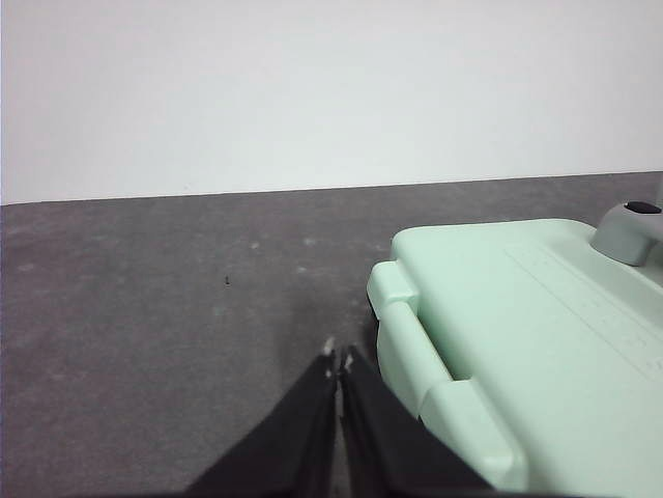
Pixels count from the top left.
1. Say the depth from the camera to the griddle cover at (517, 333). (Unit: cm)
~23.9 cm
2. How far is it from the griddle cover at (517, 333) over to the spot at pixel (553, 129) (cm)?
~63.7 cm
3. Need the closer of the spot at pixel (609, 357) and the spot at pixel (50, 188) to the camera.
The spot at pixel (609, 357)
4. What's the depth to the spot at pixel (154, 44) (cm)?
~61.7 cm
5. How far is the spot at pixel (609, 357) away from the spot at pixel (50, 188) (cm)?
~71.0 cm
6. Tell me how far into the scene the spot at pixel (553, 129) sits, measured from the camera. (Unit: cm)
~77.0 cm
